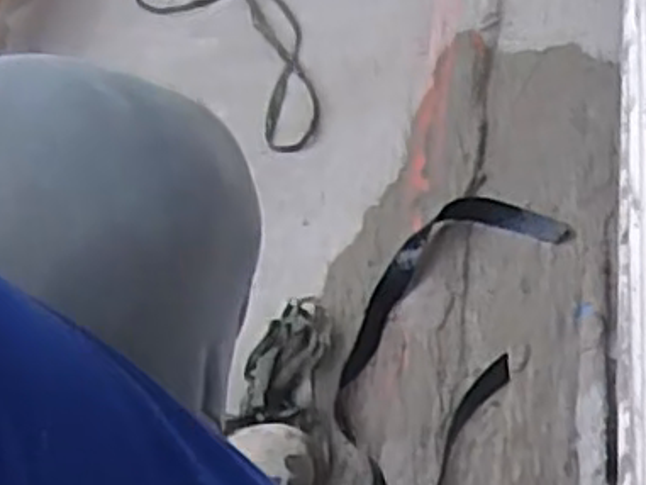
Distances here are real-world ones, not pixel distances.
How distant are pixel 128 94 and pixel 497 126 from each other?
29.96 inches

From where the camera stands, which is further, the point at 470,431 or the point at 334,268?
the point at 334,268

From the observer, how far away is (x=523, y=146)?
1.111 m

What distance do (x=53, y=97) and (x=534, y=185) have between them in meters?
0.734

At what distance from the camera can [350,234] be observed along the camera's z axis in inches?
40.65

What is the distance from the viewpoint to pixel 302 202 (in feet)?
3.535

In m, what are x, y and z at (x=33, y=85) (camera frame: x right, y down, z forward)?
(-0.112, -0.060, 0.412)

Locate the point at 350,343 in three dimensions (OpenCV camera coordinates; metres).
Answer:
(0.026, 0.095, 0.967)

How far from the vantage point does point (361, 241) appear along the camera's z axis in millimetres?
1018

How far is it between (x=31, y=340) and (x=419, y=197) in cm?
77.1

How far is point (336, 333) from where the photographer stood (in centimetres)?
96.7

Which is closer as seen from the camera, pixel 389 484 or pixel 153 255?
pixel 153 255

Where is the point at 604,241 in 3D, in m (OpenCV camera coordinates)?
(0.268, -0.001, 0.965)

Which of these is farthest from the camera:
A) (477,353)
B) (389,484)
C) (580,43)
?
(580,43)

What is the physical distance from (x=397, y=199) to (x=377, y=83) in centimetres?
23.1

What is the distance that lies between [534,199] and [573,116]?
0.134 meters

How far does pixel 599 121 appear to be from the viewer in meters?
1.098

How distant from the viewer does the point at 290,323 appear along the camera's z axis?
94.7cm

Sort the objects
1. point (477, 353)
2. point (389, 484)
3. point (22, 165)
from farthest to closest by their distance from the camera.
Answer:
point (477, 353), point (389, 484), point (22, 165)

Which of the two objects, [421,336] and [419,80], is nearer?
[421,336]

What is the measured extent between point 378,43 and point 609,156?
34.0cm

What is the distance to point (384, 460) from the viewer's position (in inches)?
33.44

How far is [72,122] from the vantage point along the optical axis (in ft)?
1.300
